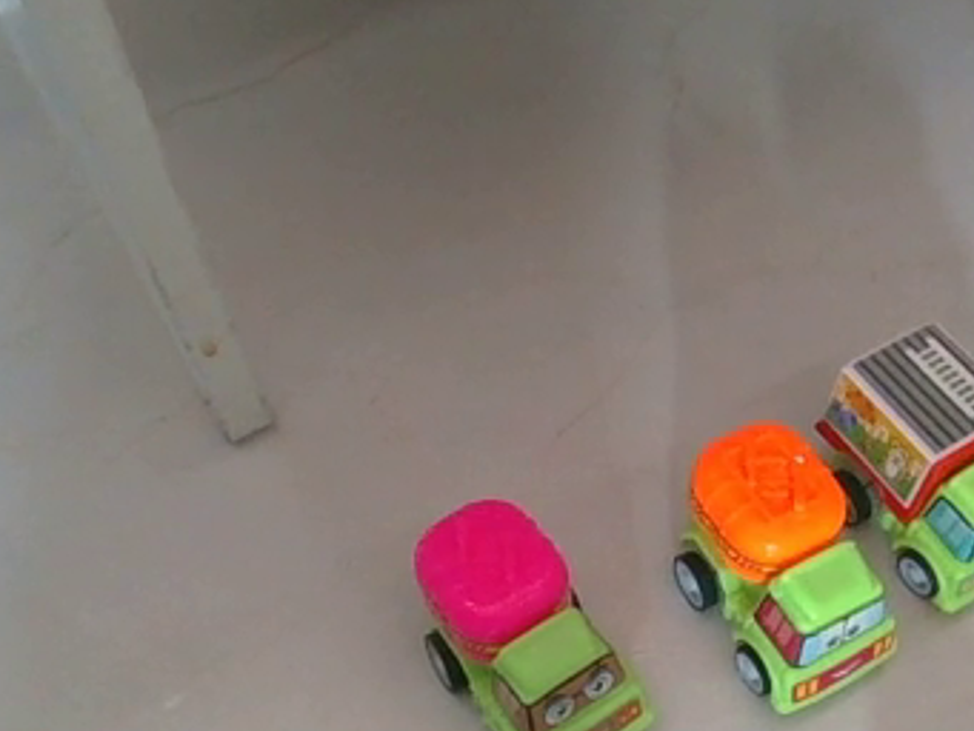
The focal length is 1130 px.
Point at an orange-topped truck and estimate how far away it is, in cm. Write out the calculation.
Position in the image: (766, 555)
Endpoints: (712, 442), (835, 690)
Span in the image = √((835 − 712)² + (690 − 442)²) = 277 px
Real span ≈ 5.5 cm
Depth = focal length × real span ÷ span in the image = 1130 × 5.5 ÷ 277 = 22.4 cm
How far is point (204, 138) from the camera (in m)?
0.33
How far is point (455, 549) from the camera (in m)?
0.21
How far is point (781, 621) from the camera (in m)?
0.21
